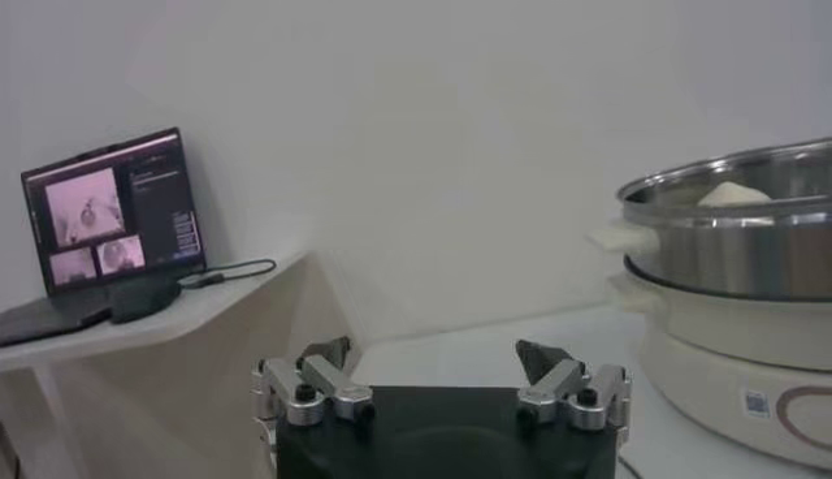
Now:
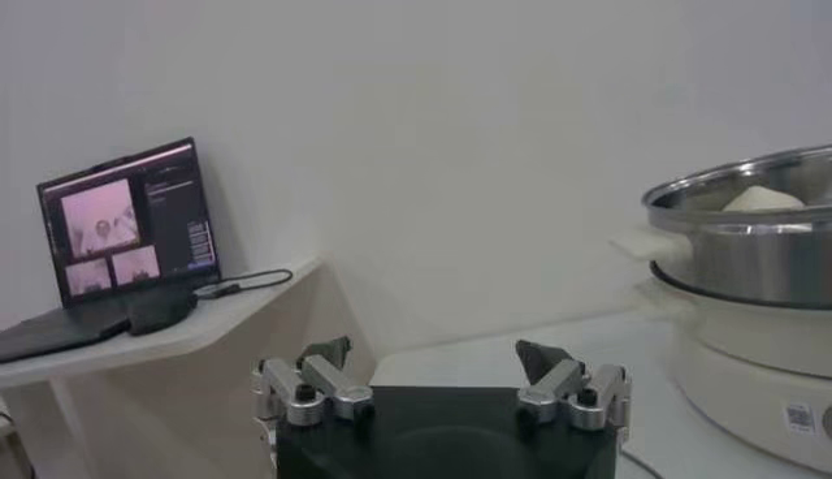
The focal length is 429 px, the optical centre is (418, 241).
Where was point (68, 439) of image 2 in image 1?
[52, 427]
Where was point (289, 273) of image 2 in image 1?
[272, 264]
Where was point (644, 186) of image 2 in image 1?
[620, 182]
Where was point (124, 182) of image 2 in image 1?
[108, 172]
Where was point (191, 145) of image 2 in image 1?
[177, 135]
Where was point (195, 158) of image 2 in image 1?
[181, 148]
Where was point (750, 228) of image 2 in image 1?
[715, 222]
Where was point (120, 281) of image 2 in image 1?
[104, 271]
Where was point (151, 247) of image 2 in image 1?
[136, 237]
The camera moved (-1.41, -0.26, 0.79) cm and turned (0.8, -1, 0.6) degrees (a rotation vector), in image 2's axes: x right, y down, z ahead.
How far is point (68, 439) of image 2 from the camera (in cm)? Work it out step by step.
Match in image 1: (52, 427)
Lens distortion: small
With the camera's turn undone = (52, 427) rotated by (-0.8, 1, -0.6) degrees = (65, 435)
Disparity in y = 435 - 439 = -4 px, too small to triangulate
Depth by eye ≈ 82.8 cm
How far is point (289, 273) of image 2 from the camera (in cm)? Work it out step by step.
Match in image 1: (272, 264)
Lens distortion: small
With the camera's turn undone = (272, 264) rotated by (-0.8, 1, -0.6) degrees = (280, 271)
Disparity in x = 280 - 289 = -9 px, too small to triangulate
Depth by eye ≈ 62.7 cm
